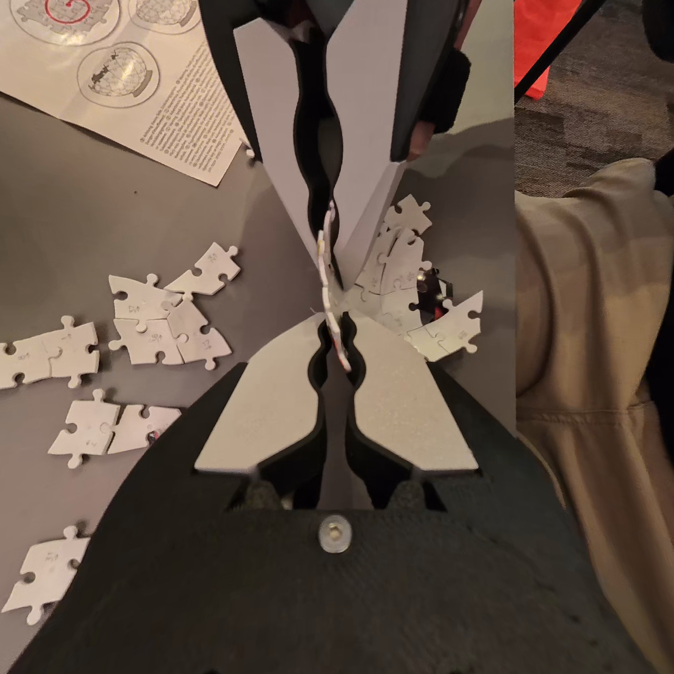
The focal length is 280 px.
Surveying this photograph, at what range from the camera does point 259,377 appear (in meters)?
0.088

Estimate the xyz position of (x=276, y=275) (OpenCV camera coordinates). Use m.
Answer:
(-0.038, -0.038, 0.177)

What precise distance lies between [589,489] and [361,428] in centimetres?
20.9

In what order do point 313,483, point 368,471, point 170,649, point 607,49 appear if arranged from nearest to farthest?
1. point 170,649
2. point 368,471
3. point 313,483
4. point 607,49

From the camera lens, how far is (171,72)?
18.9 cm

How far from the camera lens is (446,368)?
0.181 metres

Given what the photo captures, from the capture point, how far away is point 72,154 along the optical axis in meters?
0.174

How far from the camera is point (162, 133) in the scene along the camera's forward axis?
0.598 ft

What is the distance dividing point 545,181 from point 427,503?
1.447 meters

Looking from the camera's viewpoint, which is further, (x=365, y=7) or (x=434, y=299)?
(x=434, y=299)

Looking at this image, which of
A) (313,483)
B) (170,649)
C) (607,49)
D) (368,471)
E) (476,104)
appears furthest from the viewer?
(607,49)

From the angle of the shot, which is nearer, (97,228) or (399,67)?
(399,67)

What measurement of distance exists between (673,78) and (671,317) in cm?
203.3

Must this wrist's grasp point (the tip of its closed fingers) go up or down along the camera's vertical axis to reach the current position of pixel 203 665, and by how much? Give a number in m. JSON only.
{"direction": "down", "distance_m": 0.053}

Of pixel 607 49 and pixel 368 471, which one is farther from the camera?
pixel 607 49

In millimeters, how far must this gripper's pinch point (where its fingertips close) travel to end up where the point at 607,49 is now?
2058

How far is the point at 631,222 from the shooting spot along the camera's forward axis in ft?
0.720

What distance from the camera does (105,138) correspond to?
0.584 feet

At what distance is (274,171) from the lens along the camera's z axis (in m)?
0.121

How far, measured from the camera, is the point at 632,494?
0.551 feet

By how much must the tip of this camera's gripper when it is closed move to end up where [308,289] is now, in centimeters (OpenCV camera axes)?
(-1.8, -2.0, 3.5)

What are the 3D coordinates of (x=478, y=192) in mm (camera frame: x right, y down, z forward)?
(102, -105, 205)

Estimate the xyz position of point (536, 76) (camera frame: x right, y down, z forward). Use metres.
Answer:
(0.451, -0.589, 0.638)

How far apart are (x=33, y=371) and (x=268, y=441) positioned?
0.546 ft

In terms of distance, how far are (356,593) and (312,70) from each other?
148 millimetres

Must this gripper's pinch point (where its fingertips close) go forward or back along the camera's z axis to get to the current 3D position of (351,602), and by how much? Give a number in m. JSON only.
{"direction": "back", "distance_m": 0.101}
